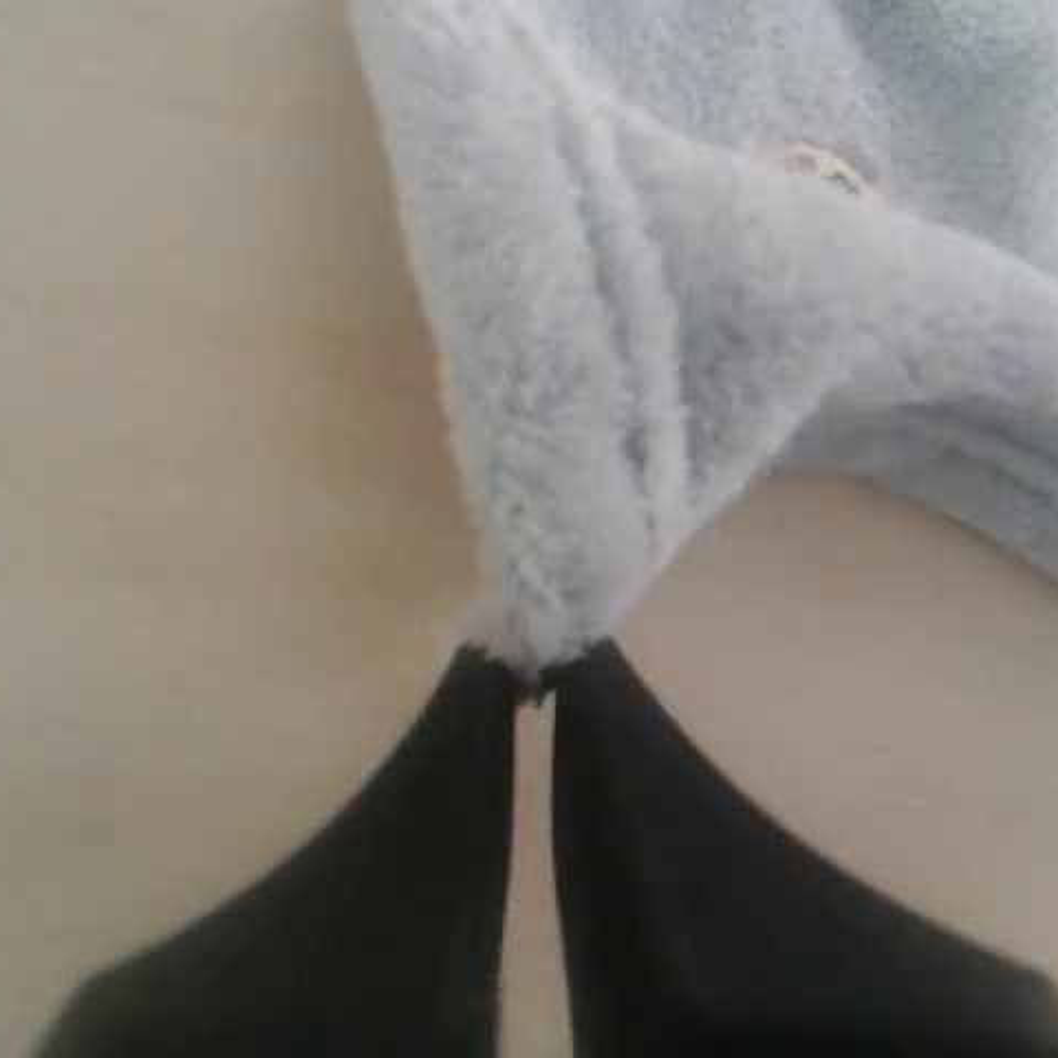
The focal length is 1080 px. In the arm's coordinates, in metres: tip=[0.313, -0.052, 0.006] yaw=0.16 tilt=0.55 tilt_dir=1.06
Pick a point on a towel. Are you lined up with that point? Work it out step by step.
Towel: pixel (534, 386)
Where the gripper would land: (492, 739)
Gap right in the image ≈ 0.003 m
Gap up in the image ≈ 0.045 m
Image right, in the arm's axes = (cos(yaw), sin(yaw)) = (cos(0.16), sin(0.16)) = (0.987, 0.159)
Image up, in the arm's axes = (-sin(yaw), cos(yaw)) = (-0.159, 0.987)
Move = gap right × image right + gap up × image up = 0.003 × (0.987, 0.159) + 0.045 × (-0.159, 0.987) = (-0.004, 0.045) m
New position = tip + move = (0.313, -0.052) + (-0.004, 0.045) = (0.309, -0.007) m
Distance to move = √((-0.004)² + 0.045²) = 0.045 m
Lined up (within 0.02 m)? 0.045 ≥ 0.02, so no
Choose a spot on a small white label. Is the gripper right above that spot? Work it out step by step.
Small white label: pixel (825, 162)
Where the gripper would land: (492, 739)
Gap right in the image ≈ 0.050 m
Gap up in the image ≈ 0.081 m
Image right, in the arm's axes = (cos(yaw), sin(yaw)) = (cos(0.16), sin(0.16)) = (0.987, 0.159)
Image up, in the arm's axes = (-sin(yaw), cos(yaw)) = (-0.159, 0.987)
Move = gap right × image right + gap up × image up = 0.050 × (0.987, 0.159) + 0.081 × (-0.159, 0.987) = (0.036, 0.088) m
New position = tip + move = (0.313, -0.052) + (0.036, 0.088) = (0.349, 0.036) m
Distance to move = √(0.036² + 0.088²) = 0.095 m
Lined up (within 0.02 m)? 0.095 ≥ 0.02, so no
